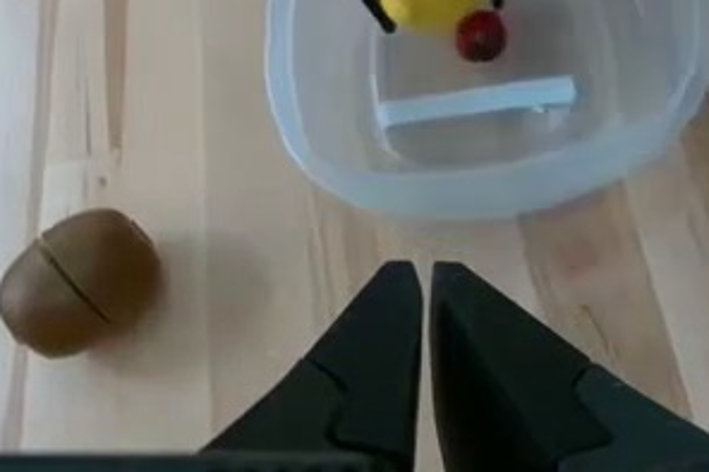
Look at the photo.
**If the gripper is at the image centre, which way, right or left, must it move in the image to get away from the kiwi?**
Right

**Which way should the camera pan to push the kiwi further from the centre of the view, left or right?**
Right

